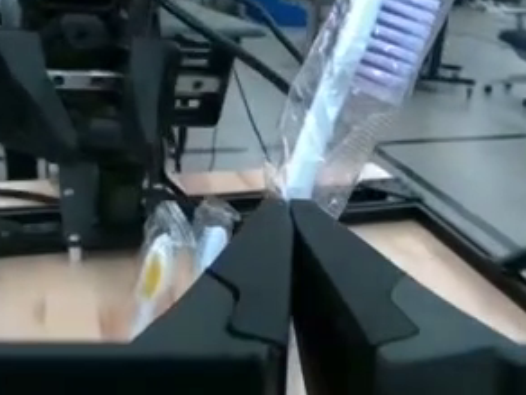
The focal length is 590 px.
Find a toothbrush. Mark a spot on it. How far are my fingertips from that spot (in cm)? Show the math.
Where the fingertips would meet: pixel (288, 222), depth ≈ 10.9 cm
Toothbrush: pixel (395, 18), depth ≈ 10.9 cm
Ahead = object depth − fingertip depth = 10.9 − 10.9 = 0.0 cm
Right of the fingertips ≈ 2.0 cm
Down from the fingertips ≈ -3.8 cm
Straight-line distance = √(ahead² + right² + down²) = √(0.0² + 2.0² + (-3.8)²) = 4.3 cm
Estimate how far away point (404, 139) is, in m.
3.696
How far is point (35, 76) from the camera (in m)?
0.273
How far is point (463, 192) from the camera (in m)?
3.018
